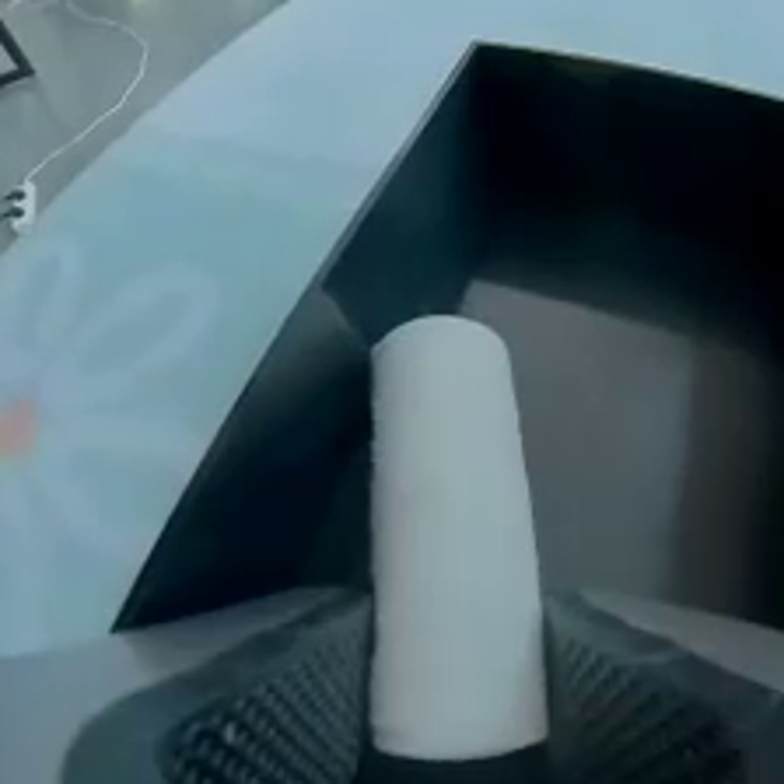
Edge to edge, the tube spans 1.4 inches.
